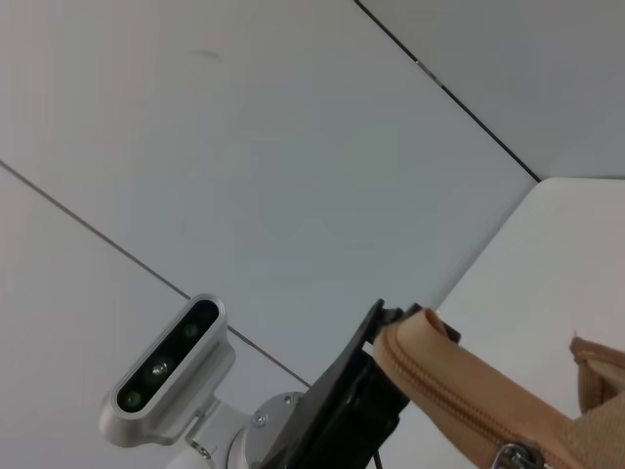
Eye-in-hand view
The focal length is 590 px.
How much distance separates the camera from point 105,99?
0.655 metres
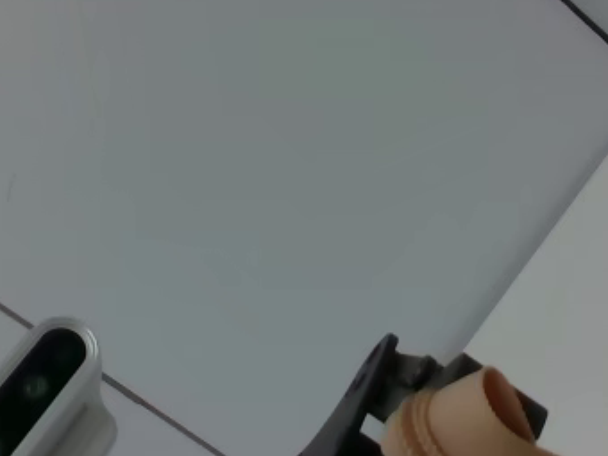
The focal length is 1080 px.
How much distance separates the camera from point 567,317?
0.695 metres
